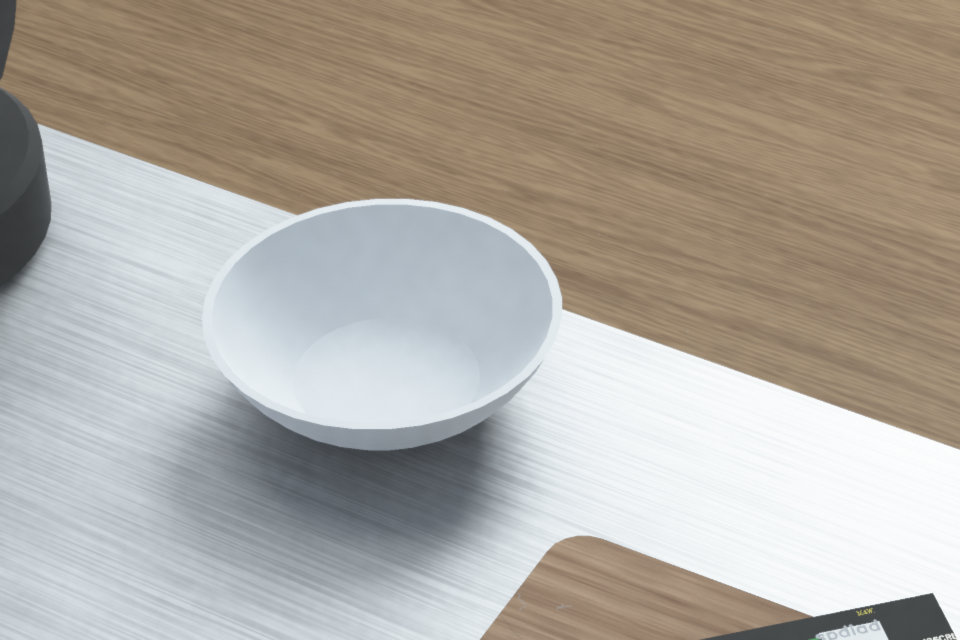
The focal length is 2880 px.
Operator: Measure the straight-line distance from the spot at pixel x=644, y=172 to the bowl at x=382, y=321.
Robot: 124 cm.
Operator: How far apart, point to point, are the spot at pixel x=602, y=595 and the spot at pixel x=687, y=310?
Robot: 120 cm.
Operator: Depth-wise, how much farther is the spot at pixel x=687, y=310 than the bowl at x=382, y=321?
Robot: 110 cm.
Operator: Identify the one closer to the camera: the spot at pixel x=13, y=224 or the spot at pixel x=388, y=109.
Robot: The spot at pixel x=13, y=224.
